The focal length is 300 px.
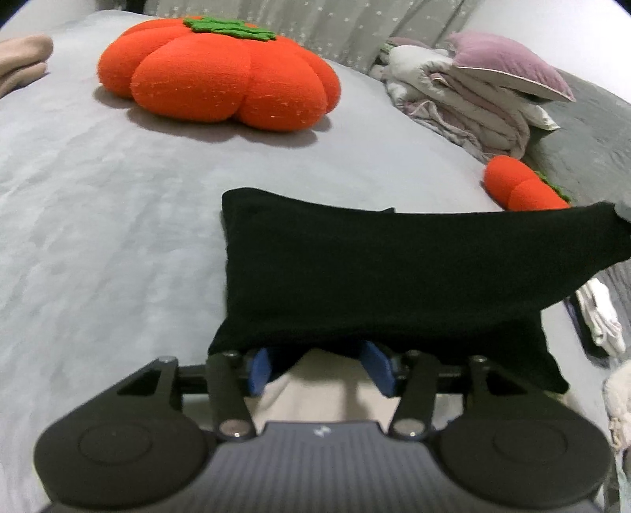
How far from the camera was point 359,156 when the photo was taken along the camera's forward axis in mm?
405

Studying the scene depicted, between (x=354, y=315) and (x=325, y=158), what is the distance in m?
0.257

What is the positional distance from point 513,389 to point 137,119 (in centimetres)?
38.6

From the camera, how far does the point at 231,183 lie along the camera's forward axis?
0.814ft

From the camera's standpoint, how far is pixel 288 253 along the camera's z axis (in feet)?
0.620

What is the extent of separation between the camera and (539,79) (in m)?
0.556

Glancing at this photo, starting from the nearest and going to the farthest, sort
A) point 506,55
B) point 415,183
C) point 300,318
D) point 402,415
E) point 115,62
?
1. point 402,415
2. point 300,318
3. point 115,62
4. point 415,183
5. point 506,55

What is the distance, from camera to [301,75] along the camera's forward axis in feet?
0.995

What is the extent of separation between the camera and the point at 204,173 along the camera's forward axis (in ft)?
0.792

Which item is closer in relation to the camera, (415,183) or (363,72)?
(415,183)

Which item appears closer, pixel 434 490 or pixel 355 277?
pixel 434 490

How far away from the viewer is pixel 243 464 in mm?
48

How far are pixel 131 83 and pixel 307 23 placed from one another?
205.6 cm

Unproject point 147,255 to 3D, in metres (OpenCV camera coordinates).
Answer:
(-0.115, -0.011, 0.169)

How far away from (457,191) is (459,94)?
1.670 ft

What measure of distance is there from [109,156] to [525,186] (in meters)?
0.720

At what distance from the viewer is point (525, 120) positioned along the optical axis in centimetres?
77.8

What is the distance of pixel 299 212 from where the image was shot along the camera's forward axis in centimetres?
22.2

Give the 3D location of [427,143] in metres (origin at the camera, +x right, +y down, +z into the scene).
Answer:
(0.270, -0.331, 0.671)

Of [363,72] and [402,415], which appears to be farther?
[363,72]

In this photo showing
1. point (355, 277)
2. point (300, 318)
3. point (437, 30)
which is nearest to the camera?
point (300, 318)

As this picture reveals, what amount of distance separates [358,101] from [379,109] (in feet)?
0.250

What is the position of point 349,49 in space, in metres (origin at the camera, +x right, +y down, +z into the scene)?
(0.199, -1.671, 1.736)
